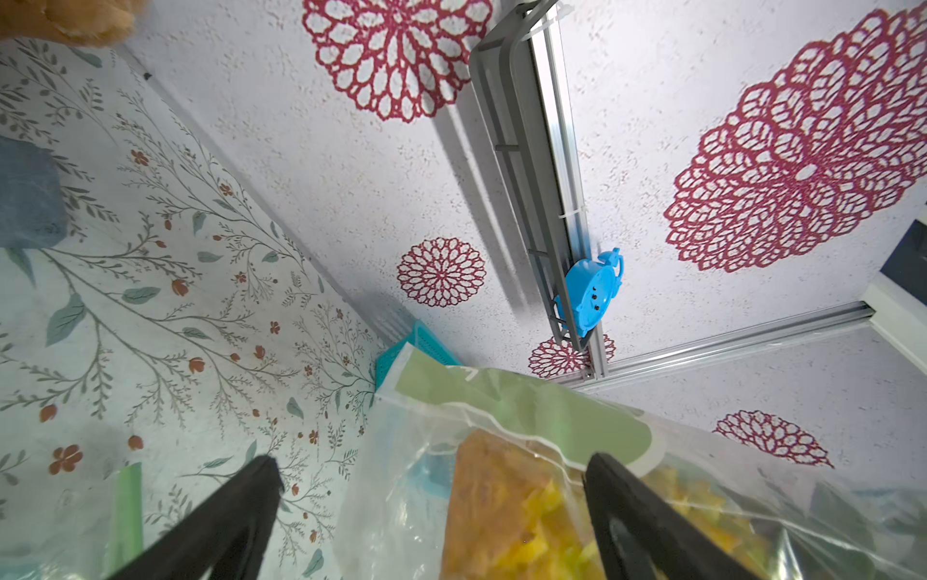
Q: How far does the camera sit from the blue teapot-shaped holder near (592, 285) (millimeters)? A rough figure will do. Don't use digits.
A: Five hundred one millimetres.
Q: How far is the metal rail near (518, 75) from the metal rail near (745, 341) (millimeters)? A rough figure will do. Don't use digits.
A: Seven hundred sixty millimetres.
